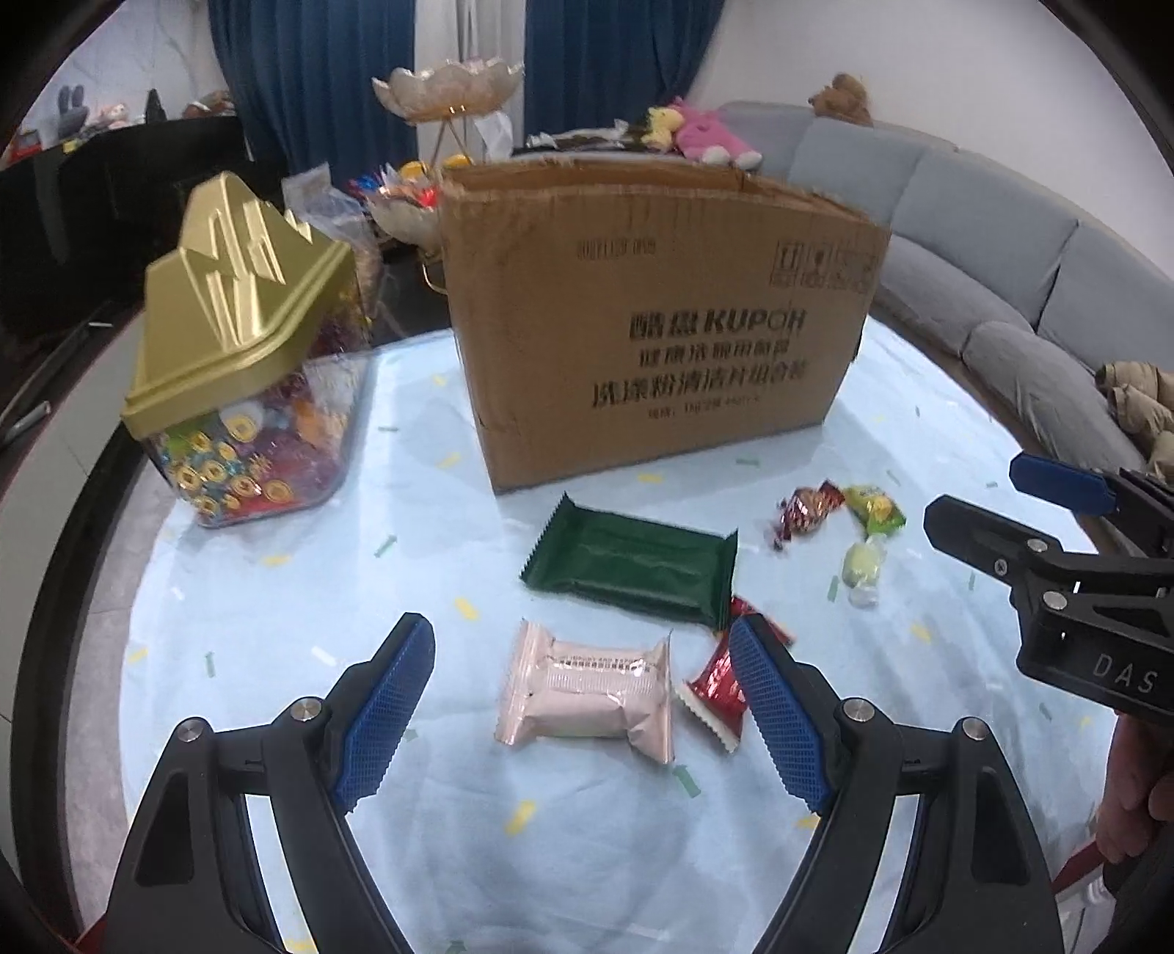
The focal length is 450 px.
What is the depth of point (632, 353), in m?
0.195
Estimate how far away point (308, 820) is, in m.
0.045
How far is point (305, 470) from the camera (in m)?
0.219
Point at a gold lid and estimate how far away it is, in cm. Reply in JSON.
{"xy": [238, 303], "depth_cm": 15.9}
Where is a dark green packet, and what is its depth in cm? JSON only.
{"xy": [650, 568], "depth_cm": 19.7}
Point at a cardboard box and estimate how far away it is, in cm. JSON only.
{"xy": [646, 310], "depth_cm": 17.9}
